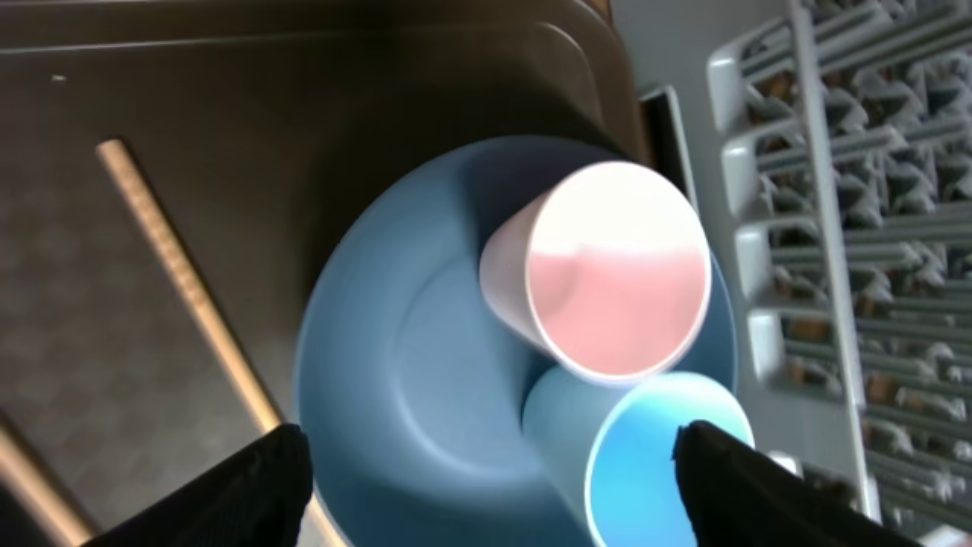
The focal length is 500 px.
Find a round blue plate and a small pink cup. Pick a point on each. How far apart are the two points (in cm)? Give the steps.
Round blue plate: pixel (416, 373), depth ≈ 23.3 cm
Small pink cup: pixel (632, 324), depth ≈ 18.7 cm
Difference across the image ≈ 9.3 cm
Depth difference = 23.3 - 18.7 = 4.6 cm
Straight-line distance = √(difference across the image² + depth difference²) = √(9.3² + 4.6²) = 10.4 cm
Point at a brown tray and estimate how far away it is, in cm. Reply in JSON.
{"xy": [278, 104], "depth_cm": 21.4}
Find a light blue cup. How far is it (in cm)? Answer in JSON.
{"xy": [599, 430], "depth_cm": 16.9}
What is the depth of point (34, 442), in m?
0.188
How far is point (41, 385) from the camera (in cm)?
18.8
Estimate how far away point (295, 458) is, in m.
0.096
